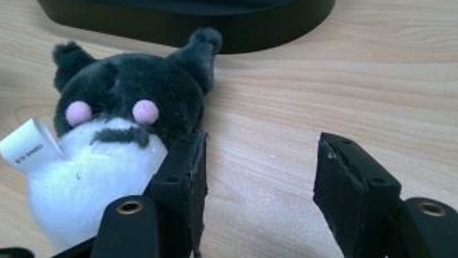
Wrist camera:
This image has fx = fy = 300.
what sideways direction should the plush toy move in to be centred in the image horizontally? -> right
Is the white tag too wide for the fingers, given they open to 4 centimetres? Return a boolean. -> false
For a robot that picked up the plush toy, which way would it carry it to reach the white tag, left or right in the frame? -> left
